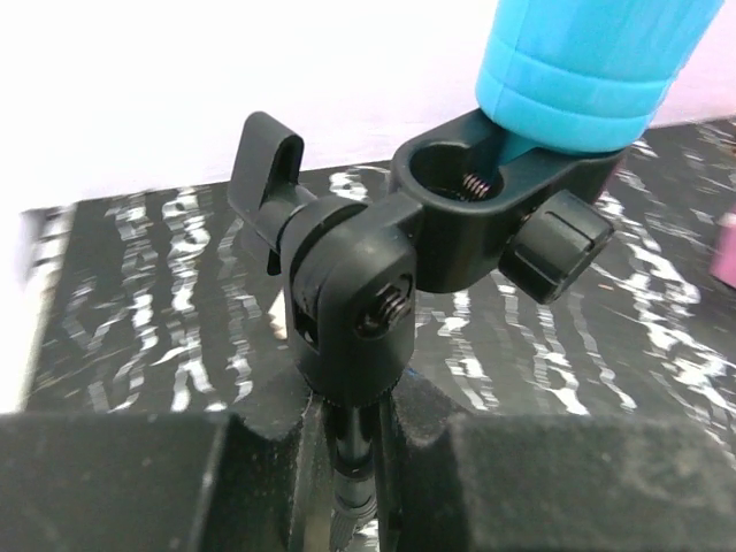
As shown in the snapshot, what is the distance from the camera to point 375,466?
0.107 metres

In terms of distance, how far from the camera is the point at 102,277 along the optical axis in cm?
39.3

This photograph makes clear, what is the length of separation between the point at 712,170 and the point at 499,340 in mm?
314

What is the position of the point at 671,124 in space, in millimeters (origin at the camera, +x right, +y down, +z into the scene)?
(347, -173, 496)

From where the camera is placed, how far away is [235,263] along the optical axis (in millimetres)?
398

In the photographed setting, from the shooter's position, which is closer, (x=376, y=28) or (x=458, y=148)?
(x=458, y=148)

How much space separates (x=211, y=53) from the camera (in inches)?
14.18

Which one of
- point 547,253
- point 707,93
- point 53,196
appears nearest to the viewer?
point 547,253

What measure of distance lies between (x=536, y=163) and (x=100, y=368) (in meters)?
0.363

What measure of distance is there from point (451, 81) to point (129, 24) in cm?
27.1

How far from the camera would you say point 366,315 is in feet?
0.219

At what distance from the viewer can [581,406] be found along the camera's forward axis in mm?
319

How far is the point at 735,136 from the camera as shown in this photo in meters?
0.482

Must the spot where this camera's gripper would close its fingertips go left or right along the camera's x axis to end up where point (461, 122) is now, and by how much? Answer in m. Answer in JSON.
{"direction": "right", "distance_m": 0.020}

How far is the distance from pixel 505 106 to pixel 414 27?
0.345 m

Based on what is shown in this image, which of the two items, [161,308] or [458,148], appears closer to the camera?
[458,148]

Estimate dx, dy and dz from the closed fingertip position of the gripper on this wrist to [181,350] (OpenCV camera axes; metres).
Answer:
(-0.138, 0.037, 0.202)

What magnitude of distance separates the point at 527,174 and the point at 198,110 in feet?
1.275

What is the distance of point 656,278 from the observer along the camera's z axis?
0.379 meters

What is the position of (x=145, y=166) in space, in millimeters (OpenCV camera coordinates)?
(-206, -109, 430)

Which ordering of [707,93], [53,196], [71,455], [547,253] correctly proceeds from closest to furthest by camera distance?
[71,455] < [547,253] < [53,196] < [707,93]

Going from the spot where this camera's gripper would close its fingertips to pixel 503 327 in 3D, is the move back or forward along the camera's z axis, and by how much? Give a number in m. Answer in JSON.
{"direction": "forward", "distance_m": 0.208}

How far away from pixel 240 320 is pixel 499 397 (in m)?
0.208

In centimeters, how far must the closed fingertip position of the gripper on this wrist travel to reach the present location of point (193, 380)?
23.2

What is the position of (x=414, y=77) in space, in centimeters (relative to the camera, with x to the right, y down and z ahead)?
(5.0, -18.3, 40.7)

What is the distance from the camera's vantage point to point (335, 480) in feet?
0.374

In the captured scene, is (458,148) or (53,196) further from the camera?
(53,196)
